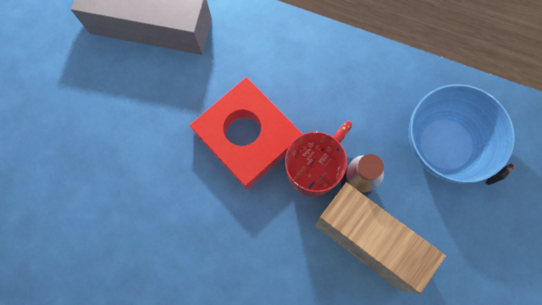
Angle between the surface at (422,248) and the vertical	90 deg
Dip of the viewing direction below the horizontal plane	75 deg
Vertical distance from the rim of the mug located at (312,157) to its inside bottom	6.5 centimeters
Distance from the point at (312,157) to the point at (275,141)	6.0 centimeters
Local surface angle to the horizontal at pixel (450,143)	0 deg
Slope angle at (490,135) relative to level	59 deg
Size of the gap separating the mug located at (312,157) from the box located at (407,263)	0.7 centimeters
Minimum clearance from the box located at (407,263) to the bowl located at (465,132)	8.8 centimeters
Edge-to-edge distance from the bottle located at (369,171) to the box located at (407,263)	0.5 centimeters
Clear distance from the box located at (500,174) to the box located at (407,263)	14.1 centimeters
